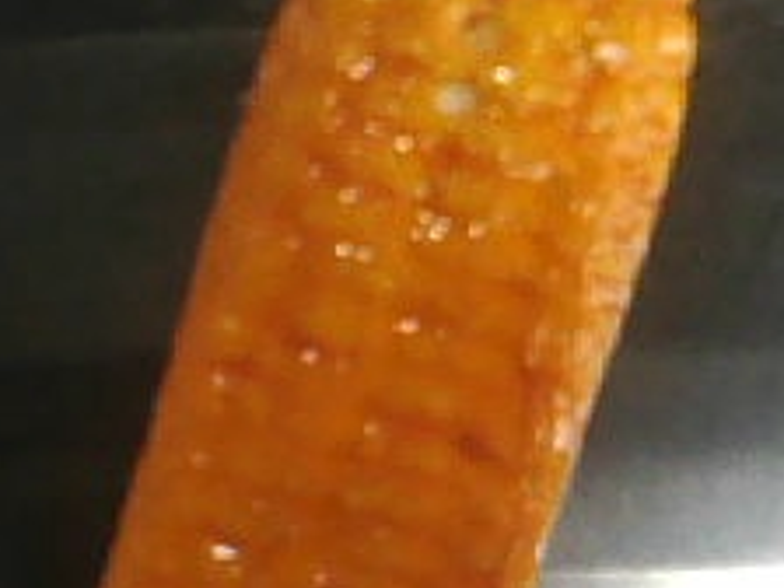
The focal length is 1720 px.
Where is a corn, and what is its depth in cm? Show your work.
Location: (393, 456)
Edges: (151, 427), (544, 543)
Apparent size = sqrt((544 - 151)^2 + (543 - 427)^2) = 410 px
Real size: about 3.4 cm
Distance from the camera = focal length * real size / apparent size = 1720 * 3.4 / 410 = 14.3 cm
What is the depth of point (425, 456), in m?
0.137
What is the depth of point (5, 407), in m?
0.182
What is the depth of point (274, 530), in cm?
13.8
